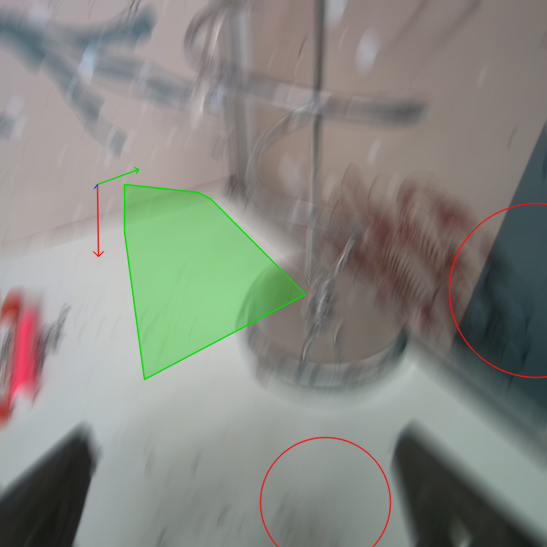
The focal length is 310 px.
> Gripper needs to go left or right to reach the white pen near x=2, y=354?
left
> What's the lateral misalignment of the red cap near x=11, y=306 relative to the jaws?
left 24.1 centimeters
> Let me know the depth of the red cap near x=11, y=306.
roughly 32.1 centimeters
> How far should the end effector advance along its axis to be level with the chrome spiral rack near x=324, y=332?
roughly 14.6 centimeters
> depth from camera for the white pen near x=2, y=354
roughly 27.1 centimeters
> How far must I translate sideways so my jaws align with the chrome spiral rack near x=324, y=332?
right 6.9 centimeters
